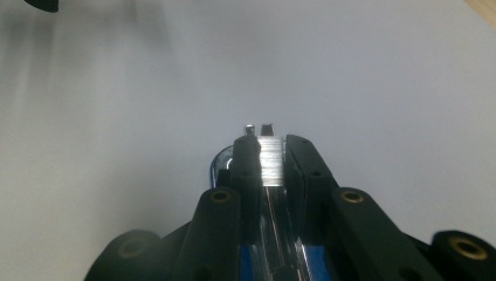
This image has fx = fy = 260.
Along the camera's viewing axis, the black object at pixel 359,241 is 6.5 centimetres out.
